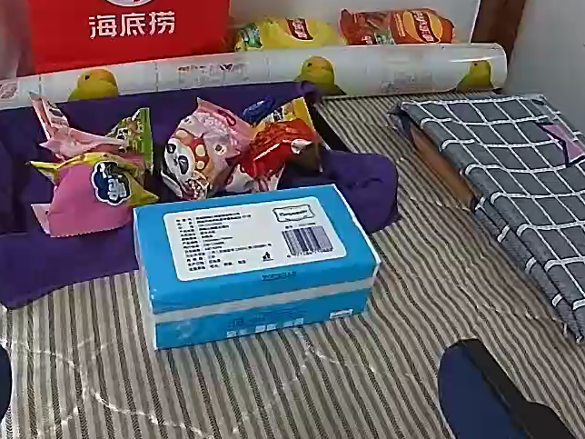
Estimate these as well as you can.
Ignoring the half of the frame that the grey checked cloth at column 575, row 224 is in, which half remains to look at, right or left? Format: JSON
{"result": "left"}
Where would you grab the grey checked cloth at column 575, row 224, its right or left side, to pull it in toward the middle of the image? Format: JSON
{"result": "left"}
